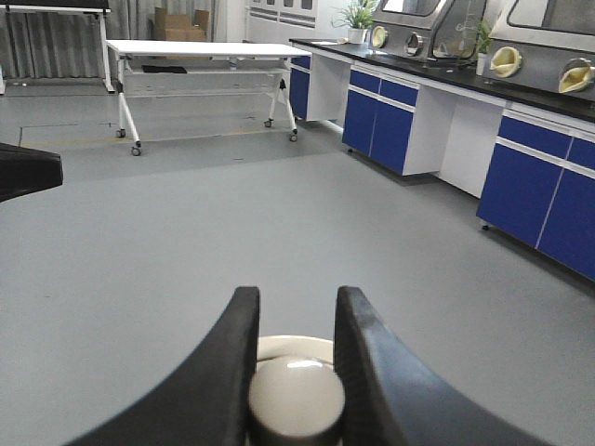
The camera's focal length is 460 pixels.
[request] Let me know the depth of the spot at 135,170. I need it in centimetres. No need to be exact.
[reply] roughly 305 centimetres
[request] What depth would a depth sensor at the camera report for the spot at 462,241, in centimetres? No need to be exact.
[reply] roughly 245 centimetres
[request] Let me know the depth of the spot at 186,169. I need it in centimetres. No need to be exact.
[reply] roughly 314 centimetres
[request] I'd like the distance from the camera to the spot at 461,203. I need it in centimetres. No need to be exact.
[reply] roughly 290 centimetres
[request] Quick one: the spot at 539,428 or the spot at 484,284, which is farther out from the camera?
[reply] the spot at 484,284
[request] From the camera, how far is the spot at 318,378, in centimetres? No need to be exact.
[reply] roughly 10 centimetres
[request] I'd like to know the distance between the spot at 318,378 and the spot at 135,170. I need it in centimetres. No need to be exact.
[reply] roughly 315 centimetres
